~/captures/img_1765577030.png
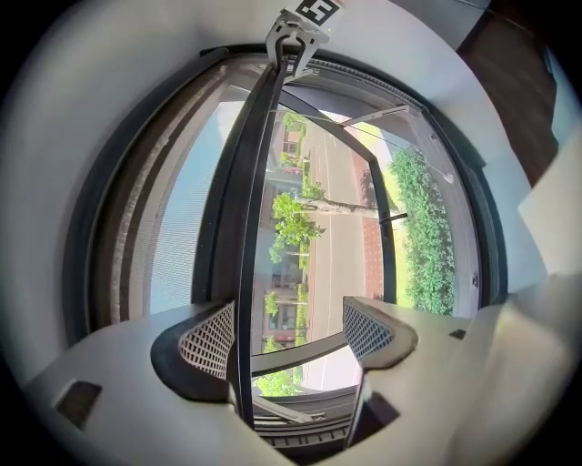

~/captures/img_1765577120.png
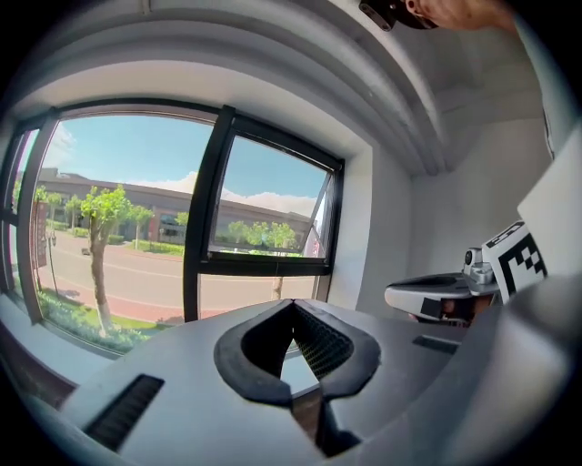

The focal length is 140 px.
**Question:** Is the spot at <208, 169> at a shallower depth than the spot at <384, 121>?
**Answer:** yep

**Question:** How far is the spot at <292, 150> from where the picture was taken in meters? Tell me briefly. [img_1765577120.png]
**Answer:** Roughly 0.828 metres.

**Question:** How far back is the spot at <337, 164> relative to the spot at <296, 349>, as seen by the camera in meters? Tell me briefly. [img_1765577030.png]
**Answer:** About 0.240 metres further away.

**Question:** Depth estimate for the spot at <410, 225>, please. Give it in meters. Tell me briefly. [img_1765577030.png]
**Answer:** About 3.159 metres from the camera.

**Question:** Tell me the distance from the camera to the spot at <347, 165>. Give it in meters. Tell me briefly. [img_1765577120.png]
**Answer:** Somewhere near 0.966 metres.

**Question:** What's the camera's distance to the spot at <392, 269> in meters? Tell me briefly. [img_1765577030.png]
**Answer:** Roughly 0.483 metres.

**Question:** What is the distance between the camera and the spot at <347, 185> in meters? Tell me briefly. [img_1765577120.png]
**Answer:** The spot at <347, 185> sits about 0.952 metres away.

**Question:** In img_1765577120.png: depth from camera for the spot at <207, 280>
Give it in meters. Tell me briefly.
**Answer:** That's 0.685 metres.

